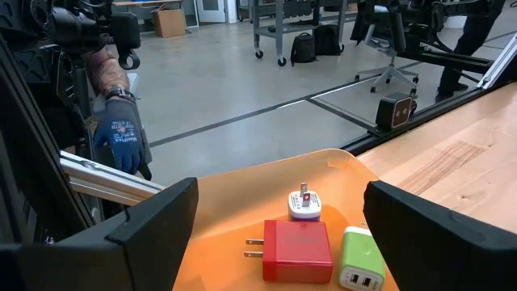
is it lined up with the orange plastic tray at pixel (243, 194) within 40 mm or not
(yes/no) No.
Move the jaws to point at the red block: how far each way? Roughly is fine. Reply in plain English. 20 mm to the right and 100 mm down, then it's aligned.
Advance the TCP 70 mm along its approach direction: would it remain short of the orange plastic tray? (yes/no) Yes.
